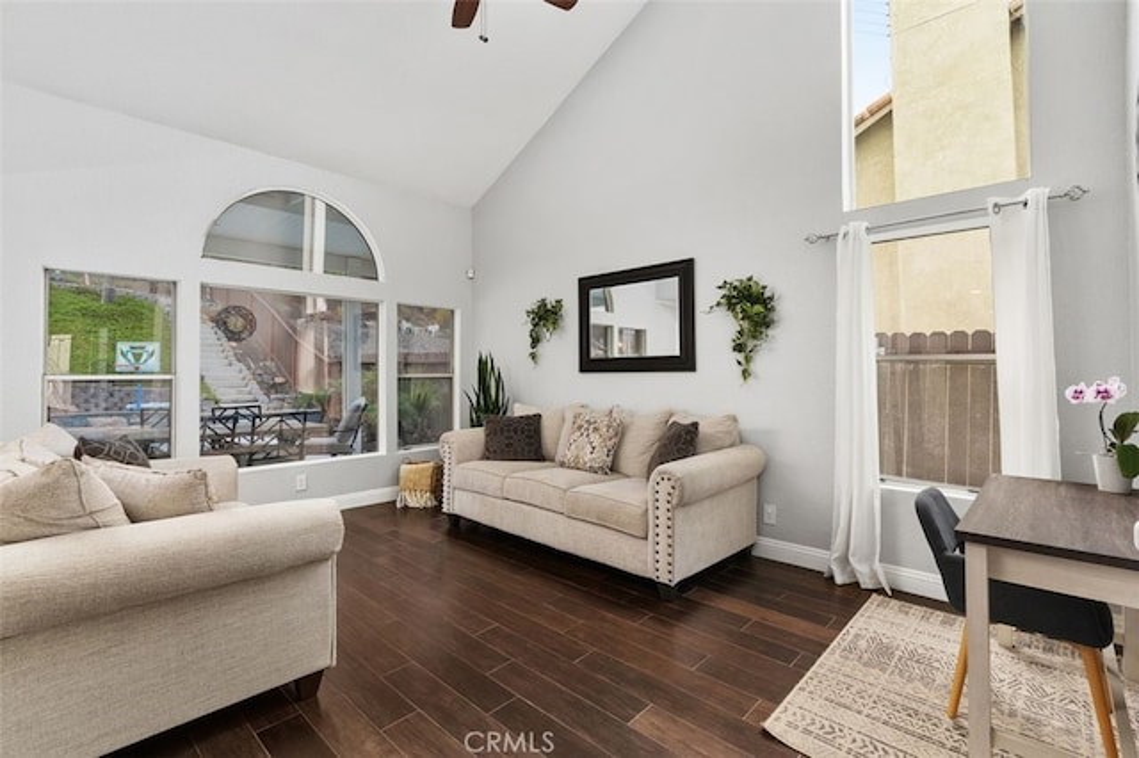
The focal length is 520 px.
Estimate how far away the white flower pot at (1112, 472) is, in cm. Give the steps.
Opposite edges: (1095, 481), (1133, 481)
Physical span ≈ 14.3 cm
Span in the image = 1133 − 1095 = 38 px
Distance from the camera = focal length × physical span ÷ span in the image = 520 × 14.3 ÷ 38 = 195.7 cm
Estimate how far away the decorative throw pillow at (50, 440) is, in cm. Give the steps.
Opposite edges: (27, 434), (75, 453)
Physical span ≈ 25.4 cm
Span in the image = √((75 − 27)² + (453 − 434)²) = 52 px
Distance from the camera = focal length × physical span ÷ span in the image = 520 × 25.4 ÷ 52 = 254.0 cm
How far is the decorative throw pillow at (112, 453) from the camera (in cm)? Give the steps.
Opposite edges: (75, 446), (148, 456)
Physical span ≈ 38.8 cm
Span in the image = √((148 − 75)² + (456 − 446)²) = 74 px
Distance from the camera = focal length × physical span ÷ span in the image = 520 × 38.8 ÷ 74 = 272.6 cm
